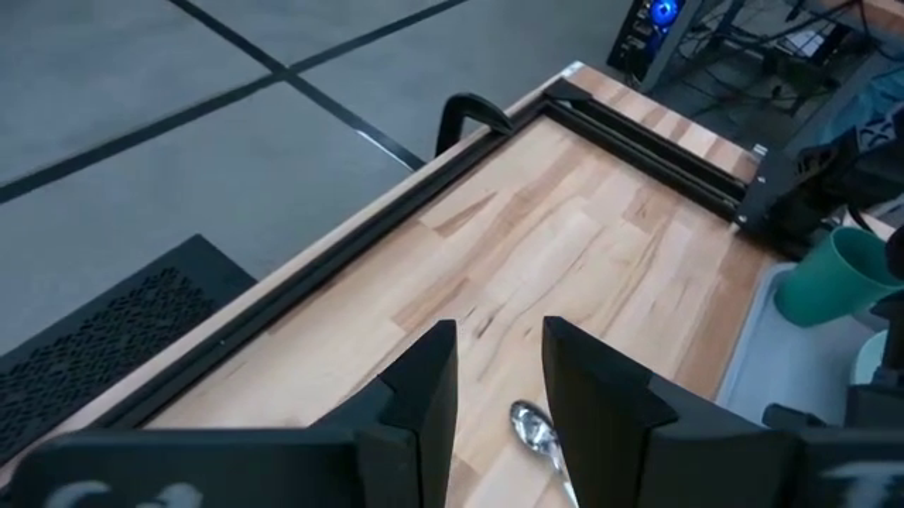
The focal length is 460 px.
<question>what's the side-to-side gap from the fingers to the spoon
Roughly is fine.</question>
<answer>right 5 centimetres</answer>
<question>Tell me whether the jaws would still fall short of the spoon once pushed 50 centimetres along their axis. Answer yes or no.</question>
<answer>no</answer>
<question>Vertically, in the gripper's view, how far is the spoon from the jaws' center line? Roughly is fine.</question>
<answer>down 22 centimetres</answer>
